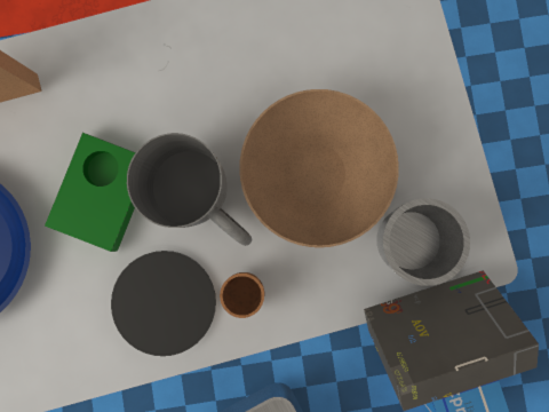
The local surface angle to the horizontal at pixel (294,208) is 41 degrees.
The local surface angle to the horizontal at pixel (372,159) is 49 degrees.
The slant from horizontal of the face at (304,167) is 0 degrees.
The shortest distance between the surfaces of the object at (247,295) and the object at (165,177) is 0.022 metres.
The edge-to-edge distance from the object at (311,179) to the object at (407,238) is 0.005 metres.
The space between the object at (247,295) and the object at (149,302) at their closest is 0.010 metres.
